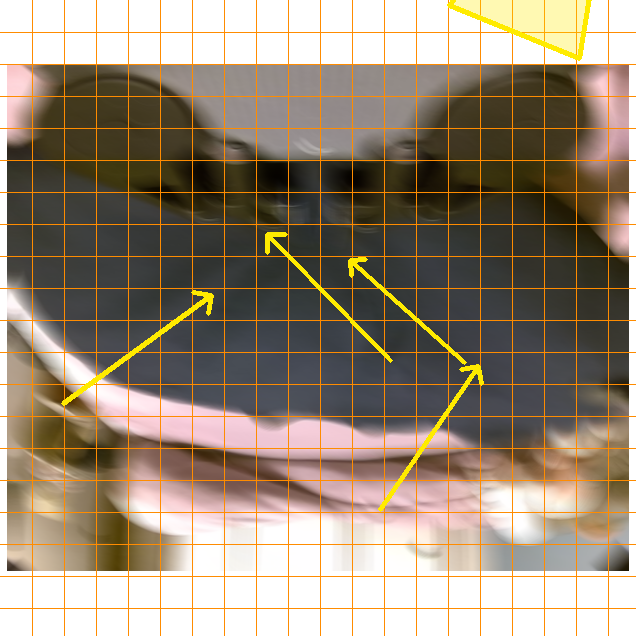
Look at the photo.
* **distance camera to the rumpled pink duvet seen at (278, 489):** 0.603 m
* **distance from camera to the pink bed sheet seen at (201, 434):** 0.535 m
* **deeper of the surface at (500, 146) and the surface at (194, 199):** the surface at (194, 199)
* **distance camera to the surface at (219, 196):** 0.086 m
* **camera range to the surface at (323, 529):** 1.658 m
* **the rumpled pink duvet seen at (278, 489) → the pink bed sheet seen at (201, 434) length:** 0.238 m
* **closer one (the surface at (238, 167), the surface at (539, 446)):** the surface at (238, 167)
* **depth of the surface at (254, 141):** 0.053 m
